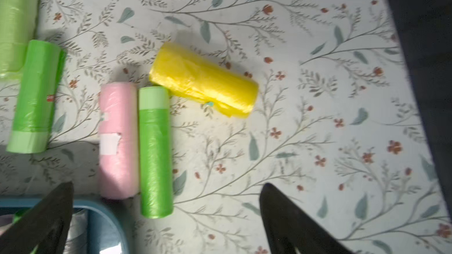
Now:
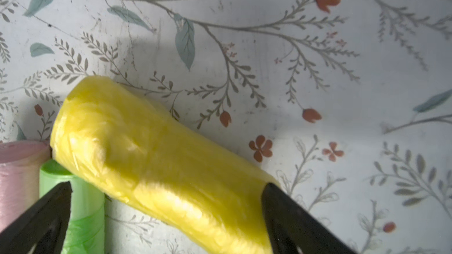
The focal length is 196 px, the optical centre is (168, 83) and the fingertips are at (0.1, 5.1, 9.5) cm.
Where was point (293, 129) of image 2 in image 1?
[261, 67]
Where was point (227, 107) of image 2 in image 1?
[228, 59]
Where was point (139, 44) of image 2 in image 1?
[182, 33]
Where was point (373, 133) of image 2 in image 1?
[296, 65]
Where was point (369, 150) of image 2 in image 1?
[295, 73]
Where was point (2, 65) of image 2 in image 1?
[103, 48]
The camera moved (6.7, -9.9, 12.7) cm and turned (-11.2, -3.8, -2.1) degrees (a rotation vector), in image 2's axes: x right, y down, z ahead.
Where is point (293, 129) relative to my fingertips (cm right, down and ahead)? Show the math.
Match in image 1: (261, 67)
Lens distortion: small
Corrected for the turn = (261, 67) rotated by (11.2, 3.8, 2.1) degrees = (282, 30)
Parallax in y = 30 - 129 = -99 px
Pixels from centre = 30 - 83 = -53 px
Depth = (focal length * move down - pixels from centre * move ahead) / parallax = (196 * (-9.9) - (-53) * 12.7) / (-99) = (-1940.4 - (-673.1)) / (-99) = -1267.3 / (-99) = 12.8 cm
Right of the camera ~ 8.3 cm
Down from the camera ~ 2.8 cm
Offset = (right, down, depth) - fingertips = (8.3, 2.8, 12.8) - (0.1, 5.1, 9.5) = (8.2, -2.3, 3.3) cm
Between the fingers? no
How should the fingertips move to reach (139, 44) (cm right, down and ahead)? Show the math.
Match in image 1: (182, 33)
Lens distortion: small
Corrected for the turn = (182, 33) rotated by (11.2, 3.8, 2.1) degrees = (199, -10)
Parallax in x = 199 - 139 = 60 px
Pixels from centre = 199 - 168 = 31 px
Depth = (focal length * move right - pixels from centre * move ahead) / parallax = (196 * 6.7 - 31 * 12.7) / 60 = (1313.2 - 393.7) / 60 = 919.5 / 60 = 15.3 cm
Right of the camera ~ -2.2 cm
Down from the camera ~ -2.9 cm
Offset = (right, down, depth) - fingertips = (-2.2, -2.9, 15.3) - (0.1, 5.1, 9.5) = (-2.3, -8.0, 5.8) cm
Between the fingers? no
